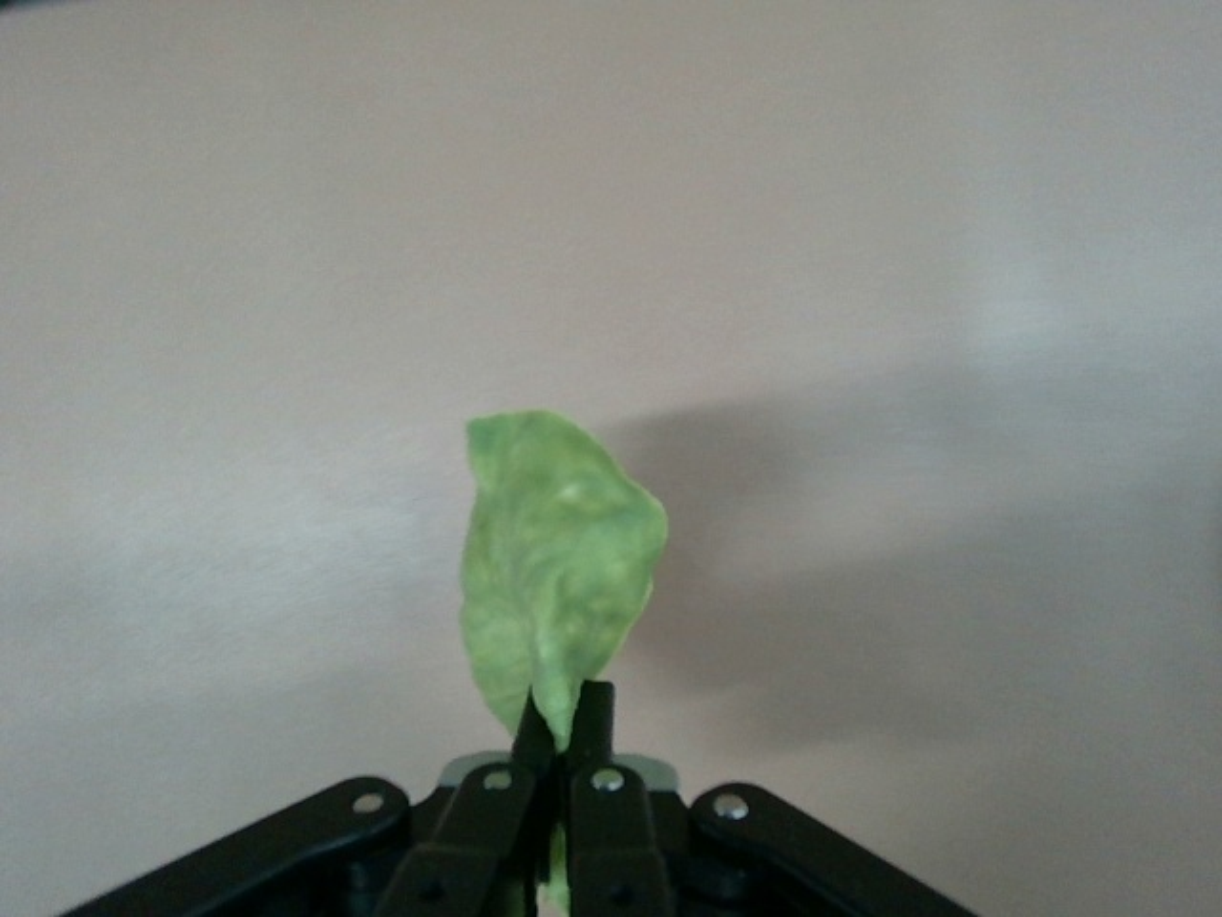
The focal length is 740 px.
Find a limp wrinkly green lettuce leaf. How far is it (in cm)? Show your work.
Position in the image: (560, 574)
Edges: (556, 743), (569, 421)
Span in pixels = √((569 − 556)² + (743 − 421)²) = 322 px
Physical span ≈ 6.4 cm
Distance from the camera = focal length × physical span / span in pixels = 740 × 6.4 / 322 = 14.7 cm
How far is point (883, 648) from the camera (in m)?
0.250
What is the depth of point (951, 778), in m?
0.249
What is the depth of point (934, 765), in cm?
24.9
